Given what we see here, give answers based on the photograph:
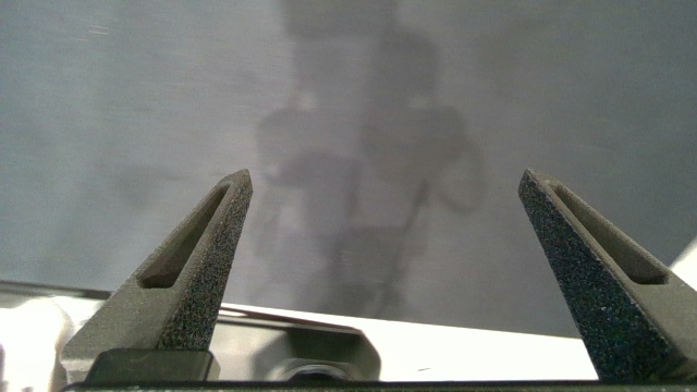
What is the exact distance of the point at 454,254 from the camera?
28.2 centimetres

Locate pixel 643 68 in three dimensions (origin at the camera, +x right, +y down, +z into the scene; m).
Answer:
(0.178, -0.079, 0.216)

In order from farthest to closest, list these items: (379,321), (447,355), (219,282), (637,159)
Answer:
1. (447,355)
2. (379,321)
3. (637,159)
4. (219,282)

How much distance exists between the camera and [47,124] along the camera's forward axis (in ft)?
0.702

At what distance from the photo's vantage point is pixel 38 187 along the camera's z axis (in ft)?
0.771

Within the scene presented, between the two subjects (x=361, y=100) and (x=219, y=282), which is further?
(x=361, y=100)

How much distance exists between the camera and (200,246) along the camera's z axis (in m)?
0.088

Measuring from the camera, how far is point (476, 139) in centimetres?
23.4

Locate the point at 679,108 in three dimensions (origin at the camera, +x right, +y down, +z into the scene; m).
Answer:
(0.213, -0.058, 0.230)

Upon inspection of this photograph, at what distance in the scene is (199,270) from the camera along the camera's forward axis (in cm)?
8.2

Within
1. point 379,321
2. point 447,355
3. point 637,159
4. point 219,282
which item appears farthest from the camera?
point 447,355

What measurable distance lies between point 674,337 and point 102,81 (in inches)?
10.38

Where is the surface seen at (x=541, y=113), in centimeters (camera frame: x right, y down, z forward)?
(12.2, -5.4, 22.7)

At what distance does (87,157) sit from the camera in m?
0.226

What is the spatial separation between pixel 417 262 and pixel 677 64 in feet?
0.692

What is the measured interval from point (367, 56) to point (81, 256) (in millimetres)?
255

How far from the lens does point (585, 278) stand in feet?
0.290

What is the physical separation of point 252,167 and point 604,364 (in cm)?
20.7

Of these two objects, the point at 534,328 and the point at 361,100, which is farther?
the point at 534,328

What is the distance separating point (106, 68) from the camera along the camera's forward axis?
0.200 metres

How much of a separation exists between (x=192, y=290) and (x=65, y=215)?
23.6 cm

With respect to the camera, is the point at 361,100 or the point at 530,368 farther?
the point at 530,368

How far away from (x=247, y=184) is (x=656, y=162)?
284 mm
